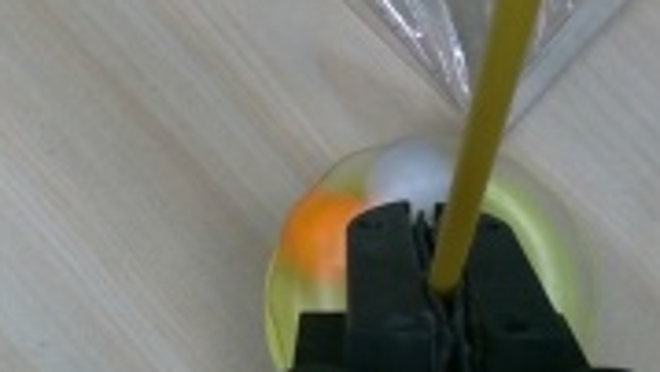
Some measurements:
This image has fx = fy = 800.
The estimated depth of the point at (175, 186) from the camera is 259 millimeters.
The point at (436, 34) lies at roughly 266 millimeters from the camera.
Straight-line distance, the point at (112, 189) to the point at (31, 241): 30 millimeters.
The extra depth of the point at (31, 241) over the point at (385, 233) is 144 millimeters.
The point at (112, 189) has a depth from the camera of 258 millimeters.
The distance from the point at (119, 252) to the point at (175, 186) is 27 millimeters.
